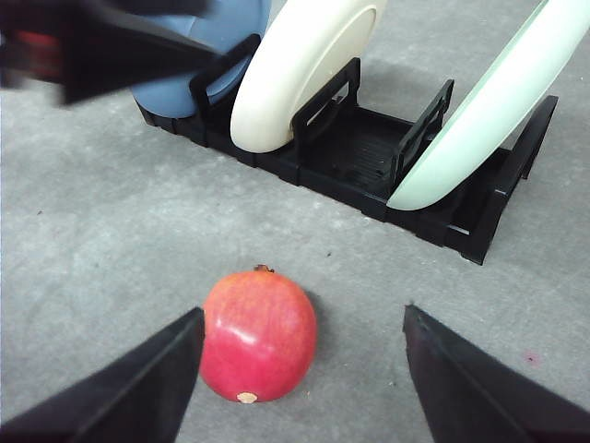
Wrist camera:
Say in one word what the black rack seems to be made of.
Plastic
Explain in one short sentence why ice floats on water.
Ice floats because it is less dense than liquid water.
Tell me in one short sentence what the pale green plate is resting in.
The pale green plate is resting in a black rack.
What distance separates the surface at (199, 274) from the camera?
Around 14 inches
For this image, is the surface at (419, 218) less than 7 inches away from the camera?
No
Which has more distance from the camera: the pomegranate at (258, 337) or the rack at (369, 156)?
The rack
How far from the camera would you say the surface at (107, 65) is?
Around 8 inches
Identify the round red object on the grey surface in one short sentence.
The round red object appears to be a pomegranate.
